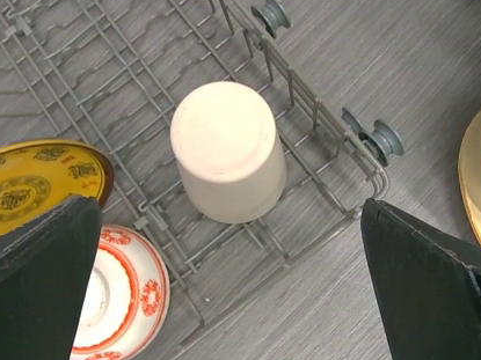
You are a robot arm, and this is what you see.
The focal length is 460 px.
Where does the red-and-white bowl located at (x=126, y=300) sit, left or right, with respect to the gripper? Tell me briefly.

Easy: left.

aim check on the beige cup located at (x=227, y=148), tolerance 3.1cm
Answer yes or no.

no

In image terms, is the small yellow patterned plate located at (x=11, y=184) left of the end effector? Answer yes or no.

yes

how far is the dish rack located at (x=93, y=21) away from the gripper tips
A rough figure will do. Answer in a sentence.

The gap is 34cm.

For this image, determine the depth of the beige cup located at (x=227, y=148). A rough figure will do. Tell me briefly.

25cm from the camera.

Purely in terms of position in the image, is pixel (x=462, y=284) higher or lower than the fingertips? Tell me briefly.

Pixel (x=462, y=284) is lower in the image.

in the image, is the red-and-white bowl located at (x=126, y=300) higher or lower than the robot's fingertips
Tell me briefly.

In the image, the red-and-white bowl located at (x=126, y=300) appears lower than the robot's fingertips.

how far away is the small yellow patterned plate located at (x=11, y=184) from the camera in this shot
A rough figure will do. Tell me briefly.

Looks like 33cm.

